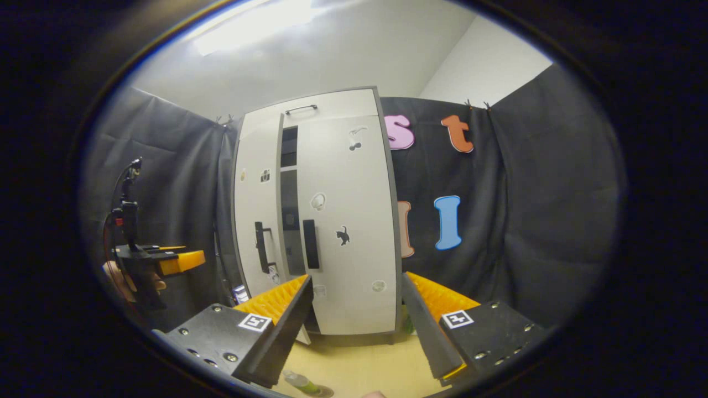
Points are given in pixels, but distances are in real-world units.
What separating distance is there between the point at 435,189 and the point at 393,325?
71.9cm

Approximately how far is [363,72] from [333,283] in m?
2.13

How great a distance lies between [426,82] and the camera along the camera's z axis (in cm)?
157.7

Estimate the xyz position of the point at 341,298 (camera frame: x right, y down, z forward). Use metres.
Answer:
(-0.040, 0.325, 0.461)

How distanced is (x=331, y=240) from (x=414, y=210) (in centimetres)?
51.3

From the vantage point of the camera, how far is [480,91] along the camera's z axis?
0.83m

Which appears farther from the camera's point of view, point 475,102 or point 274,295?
point 475,102

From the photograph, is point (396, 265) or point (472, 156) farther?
point (472, 156)

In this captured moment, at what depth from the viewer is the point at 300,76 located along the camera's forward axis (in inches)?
51.20

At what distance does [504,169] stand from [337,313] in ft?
3.92

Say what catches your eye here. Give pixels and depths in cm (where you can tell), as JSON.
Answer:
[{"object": "bottle", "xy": [301, 382]}, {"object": "wooden tabletop", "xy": [359, 367]}, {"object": "round coaster", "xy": [323, 392]}, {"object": "cabinet", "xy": [318, 215], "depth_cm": 48.4}]

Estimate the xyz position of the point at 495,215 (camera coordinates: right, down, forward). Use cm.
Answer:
(81.1, 7.9, 79.0)

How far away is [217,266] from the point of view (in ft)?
2.34

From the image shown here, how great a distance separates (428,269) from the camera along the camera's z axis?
0.83 m

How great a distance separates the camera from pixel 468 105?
2.755 ft

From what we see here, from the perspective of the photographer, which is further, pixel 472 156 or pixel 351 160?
pixel 472 156

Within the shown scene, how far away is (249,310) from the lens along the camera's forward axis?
7.7 centimetres

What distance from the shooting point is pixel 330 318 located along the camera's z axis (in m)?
0.46
